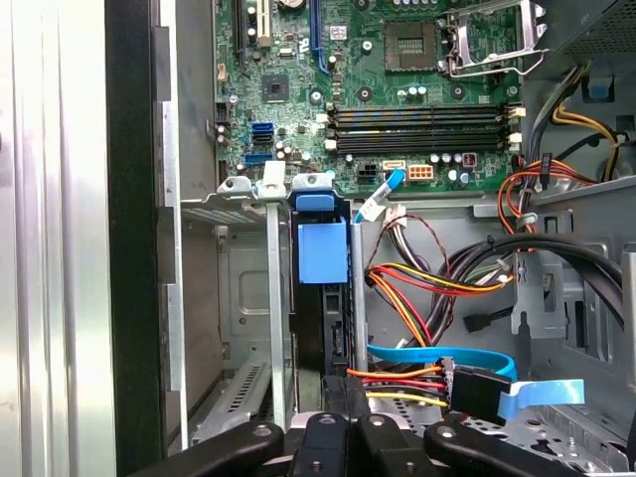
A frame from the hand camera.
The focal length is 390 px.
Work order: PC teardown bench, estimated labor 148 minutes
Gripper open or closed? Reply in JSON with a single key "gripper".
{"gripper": "closed"}
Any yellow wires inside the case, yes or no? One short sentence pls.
Yes, there are yellow wires inside the case.
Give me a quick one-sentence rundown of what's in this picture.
A black gripper reaches into an opened desktop computer case with a green motherboard, a drive in a blue-tabbed holder and bundles of colored cables.
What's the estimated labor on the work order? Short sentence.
The estimated labor is 148 minutes.
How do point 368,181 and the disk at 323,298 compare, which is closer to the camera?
The disk at 323,298.
